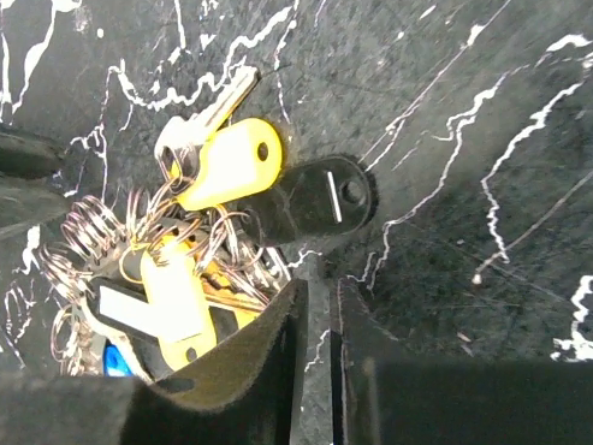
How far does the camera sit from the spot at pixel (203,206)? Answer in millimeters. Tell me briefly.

I'd estimate 175 mm.

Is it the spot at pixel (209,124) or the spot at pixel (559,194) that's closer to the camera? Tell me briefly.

Going with the spot at pixel (559,194).

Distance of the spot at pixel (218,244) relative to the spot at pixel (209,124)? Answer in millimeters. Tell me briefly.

Looks like 40 mm.

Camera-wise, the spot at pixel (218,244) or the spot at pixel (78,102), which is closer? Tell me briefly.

It's the spot at pixel (218,244).

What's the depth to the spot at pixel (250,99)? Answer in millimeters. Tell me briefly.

Roughly 158 mm from the viewpoint.

